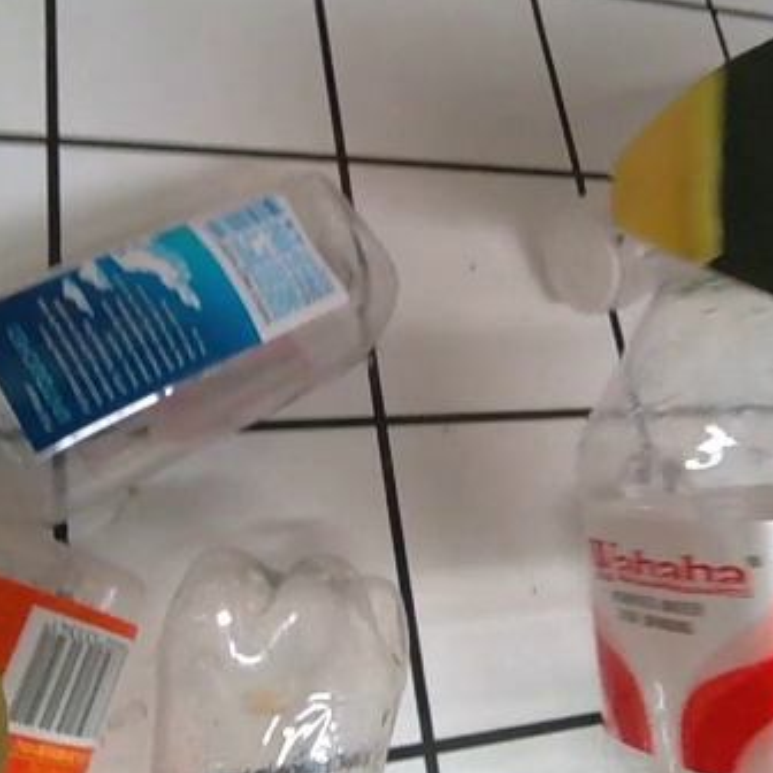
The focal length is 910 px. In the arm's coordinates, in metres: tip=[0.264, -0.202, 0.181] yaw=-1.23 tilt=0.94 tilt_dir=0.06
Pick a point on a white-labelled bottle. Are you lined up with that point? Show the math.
White-labelled bottle: at (751, 472)
Going straight down, the gripper lands at: (163, 741)
Gap right in the picture ≈ 0.080 m
Gap up in the picture ≈ 0.041 m
Picture right, in the arm's axes = (cos(yaw), sin(yaw)) = (cos(-1.23), sin(-1.23)) = (0.334, -0.942)
Picture up, in the arm's axes = (-sin(yaw), cos(yaw)) = (0.942, 0.334)
Move = gap right · picture right + gap up · picture up = 0.080 · (0.334, -0.942) + 0.041 · (0.942, 0.334) = (0.065, -0.062) m
Goal = tip + move = (0.264, -0.202) + (0.065, -0.062) = (0.329, -0.264) m
Length of the move = √(0.065² + (-0.062)²) = 0.090 m
Lined up (within 0.02 m)? 0.090 ≥ 0.02, so no
